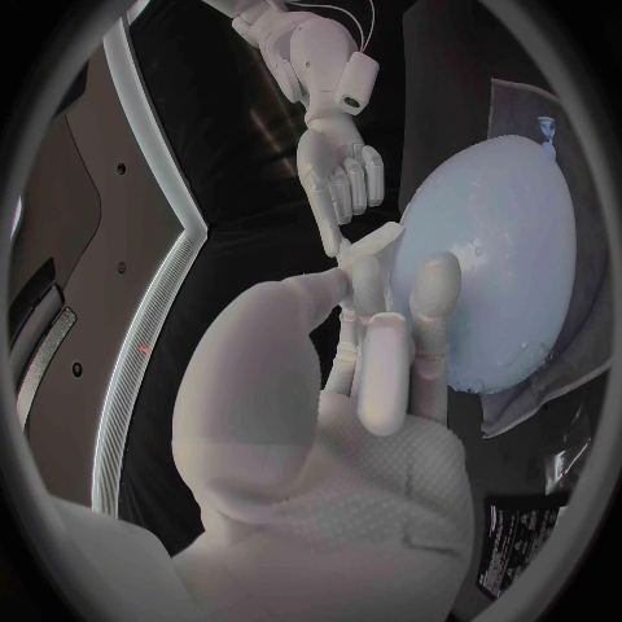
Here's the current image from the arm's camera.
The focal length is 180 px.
Question: Measure the straight-line distance from the point at (261, 197) to the point at (217, 182). (in cm) Just the number.
Answer: 38.0

Question: Compare the point at (178, 337) with the point at (261, 197): which one is closer to the camera?
Answer: point at (178, 337)

Question: Which of the point at (217, 182) and the point at (266, 132) is at the front, depth-wise?
Answer: point at (266, 132)

Question: At what distance from the camera does the point at (261, 189) appear? (in cm) Just the number.
Answer: 109.3

Question: Quick check: how far is the point at (195, 223) from the point at (261, 189)? (in cm) Just the number.
Answer: 68.8

Question: dist the point at (266, 132) to the point at (271, 242)? (in cm) Just the number.
Answer: 55.6

Question: Estimate the distance from the camera to the point at (195, 223). (in cm) Just the number.
Answer: 126.0

